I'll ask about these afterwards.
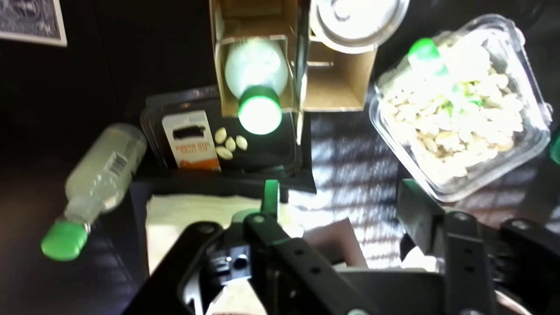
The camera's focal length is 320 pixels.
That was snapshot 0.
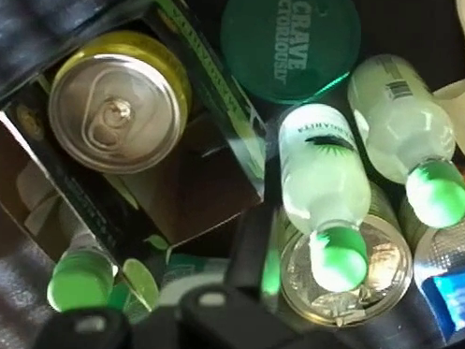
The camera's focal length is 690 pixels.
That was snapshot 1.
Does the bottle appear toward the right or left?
right
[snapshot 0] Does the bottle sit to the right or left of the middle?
left
